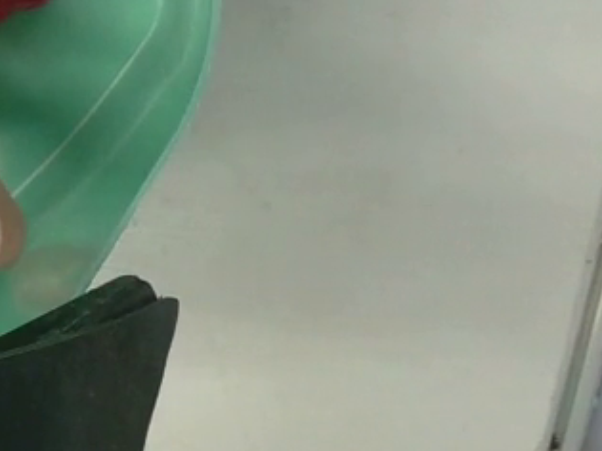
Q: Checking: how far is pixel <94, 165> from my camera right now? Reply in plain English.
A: Measured from the camera, pixel <94, 165> is 0.390 m away.
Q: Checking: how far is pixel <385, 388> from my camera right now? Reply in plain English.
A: Measured from the camera, pixel <385, 388> is 0.438 m away.
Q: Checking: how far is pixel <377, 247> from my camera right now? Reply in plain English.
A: Measured from the camera, pixel <377, 247> is 0.418 m away.
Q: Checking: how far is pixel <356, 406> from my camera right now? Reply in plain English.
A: Measured from the camera, pixel <356, 406> is 0.439 m away.
